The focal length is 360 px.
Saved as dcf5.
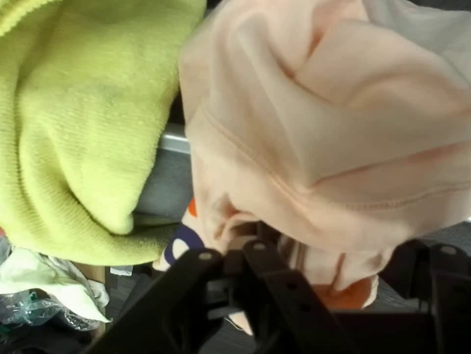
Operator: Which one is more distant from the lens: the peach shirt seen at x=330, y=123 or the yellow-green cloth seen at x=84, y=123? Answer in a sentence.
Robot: Of the peach shirt seen at x=330, y=123 and the yellow-green cloth seen at x=84, y=123, the one with the larger depth is the yellow-green cloth.
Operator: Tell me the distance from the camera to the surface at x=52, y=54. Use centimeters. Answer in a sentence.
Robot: The distance between the camera and the surface at x=52, y=54 comes out to 17.9 centimetres.
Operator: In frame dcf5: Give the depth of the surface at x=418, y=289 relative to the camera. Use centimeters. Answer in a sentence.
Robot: As far as I can tell, the surface at x=418, y=289 is 12.0 centimetres from the camera.
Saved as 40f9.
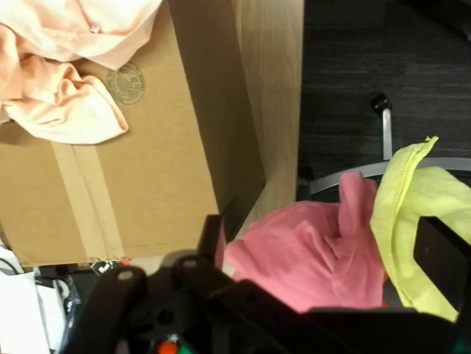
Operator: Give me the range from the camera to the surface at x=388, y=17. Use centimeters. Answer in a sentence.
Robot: As far as I can tell, the surface at x=388, y=17 is 117.3 centimetres from the camera.
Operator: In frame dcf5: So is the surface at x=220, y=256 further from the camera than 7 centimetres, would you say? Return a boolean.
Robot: True
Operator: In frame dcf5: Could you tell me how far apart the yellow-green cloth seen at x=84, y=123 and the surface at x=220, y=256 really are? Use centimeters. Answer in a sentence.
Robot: The distance from the yellow-green cloth seen at x=84, y=123 to the surface at x=220, y=256 is 8.7 centimetres.
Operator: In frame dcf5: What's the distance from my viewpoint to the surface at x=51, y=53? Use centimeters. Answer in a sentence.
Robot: The estimated depth of the surface at x=51, y=53 from the camera is 17.9 centimetres.
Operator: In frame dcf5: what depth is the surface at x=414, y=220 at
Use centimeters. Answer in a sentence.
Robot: The surface at x=414, y=220 lies at roughly 12.2 centimetres from the camera.
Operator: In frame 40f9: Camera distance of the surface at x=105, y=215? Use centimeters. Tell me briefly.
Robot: The surface at x=105, y=215 sits 50.7 centimetres from the camera.
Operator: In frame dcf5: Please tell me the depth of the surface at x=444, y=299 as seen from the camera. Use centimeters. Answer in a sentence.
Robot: The surface at x=444, y=299 lies at roughly 8.9 centimetres from the camera.
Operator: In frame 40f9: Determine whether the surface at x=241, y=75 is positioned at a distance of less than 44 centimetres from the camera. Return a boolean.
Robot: False
